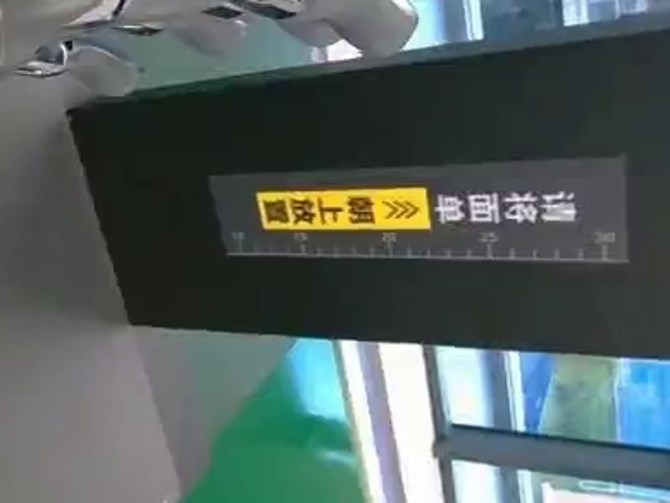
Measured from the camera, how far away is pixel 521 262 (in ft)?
1.19

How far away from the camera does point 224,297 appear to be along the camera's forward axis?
446 millimetres

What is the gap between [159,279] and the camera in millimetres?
464

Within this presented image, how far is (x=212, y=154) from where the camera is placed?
0.41 meters

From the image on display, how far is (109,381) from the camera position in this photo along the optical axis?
1.564ft

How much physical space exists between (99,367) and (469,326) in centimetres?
23.7

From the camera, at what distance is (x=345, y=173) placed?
38.0 centimetres

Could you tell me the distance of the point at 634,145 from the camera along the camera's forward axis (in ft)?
1.05

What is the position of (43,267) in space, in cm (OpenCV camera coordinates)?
(-17.3, 1.0, 42.1)

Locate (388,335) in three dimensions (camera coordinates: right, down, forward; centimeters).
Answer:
(2.7, 4.5, 40.9)

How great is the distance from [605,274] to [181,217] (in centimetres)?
23.0

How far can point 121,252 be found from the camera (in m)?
0.47

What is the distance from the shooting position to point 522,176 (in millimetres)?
345

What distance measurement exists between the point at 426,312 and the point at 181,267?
0.15 metres

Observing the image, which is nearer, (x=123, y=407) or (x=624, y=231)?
(x=624, y=231)

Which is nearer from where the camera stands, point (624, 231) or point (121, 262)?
point (624, 231)

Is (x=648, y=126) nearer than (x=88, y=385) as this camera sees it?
Yes

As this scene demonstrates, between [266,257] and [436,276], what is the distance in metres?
0.10

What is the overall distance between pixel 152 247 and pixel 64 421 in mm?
120

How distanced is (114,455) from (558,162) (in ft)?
1.10

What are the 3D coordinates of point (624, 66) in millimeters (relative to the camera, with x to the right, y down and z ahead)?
(114, -74, 311)
